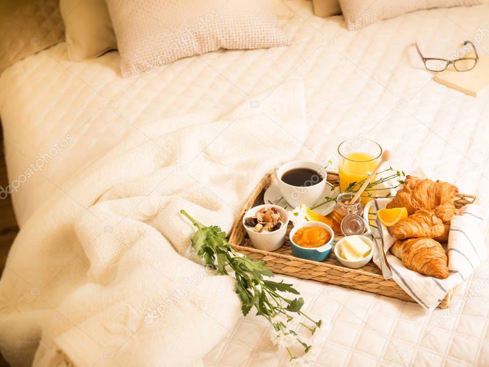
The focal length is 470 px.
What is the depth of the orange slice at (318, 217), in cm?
119.1
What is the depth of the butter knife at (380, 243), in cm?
108.1
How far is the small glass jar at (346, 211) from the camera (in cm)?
119.6
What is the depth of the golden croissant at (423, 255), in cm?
101.4
